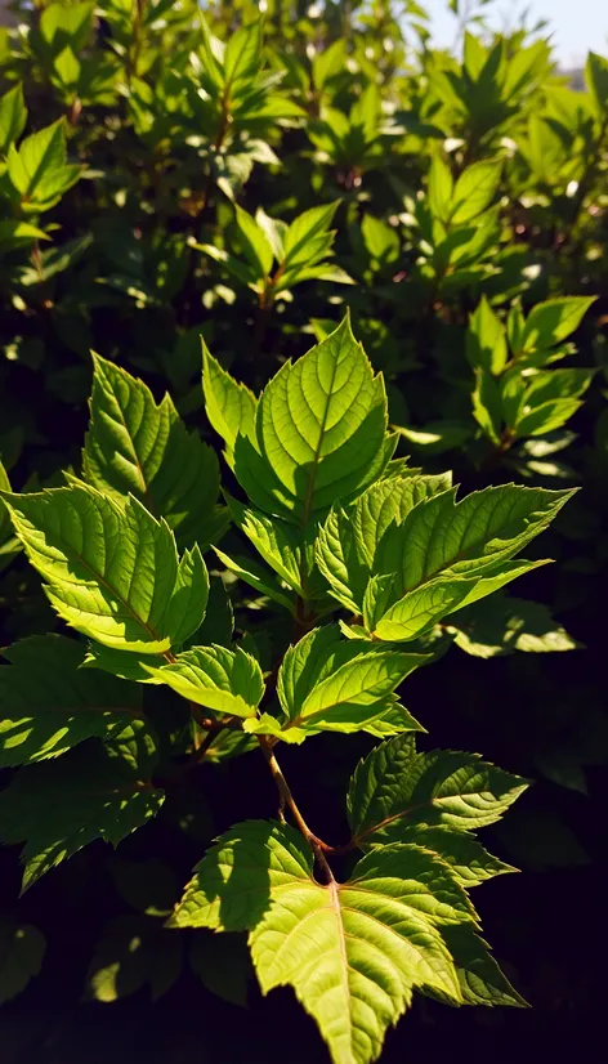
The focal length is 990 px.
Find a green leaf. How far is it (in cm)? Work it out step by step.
Pixel: (317, 432)
Edge pixels: (273, 512), (361, 347)
Size in pixels = sqrt((361 - 273)**2 + (512 - 347)**2) = 187 px
Actual size ~ 5.9 cm
Distance = focal length * actual size / size in pixels = 990 * 5.9 / 187 = 31.2 cm
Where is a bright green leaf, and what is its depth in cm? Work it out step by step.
Pixel: (150, 455)
Edge pixels: (93, 357), (214, 537)
Size in pixels = sqrt((214 - 93)**2 + (537 - 357)**2) = 217 px
Actual size ~ 7.7 cm
Distance = focal length * actual size / size in pixels = 990 * 7.7 / 217 = 35.1 cm
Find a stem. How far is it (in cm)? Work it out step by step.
Pixel: (294, 809)
Edge pixels: (258, 737), (334, 881)
Size in pixels = sqrt((334 - 258)**2 + (881 - 737)**2) = 163 px
Actual size ~ 5.1 cm
Distance = focal length * actual size / size in pixels = 990 * 5.1 / 163 = 31.0 cm
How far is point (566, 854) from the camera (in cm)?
45.1
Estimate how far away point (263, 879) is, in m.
0.28
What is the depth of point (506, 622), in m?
0.42
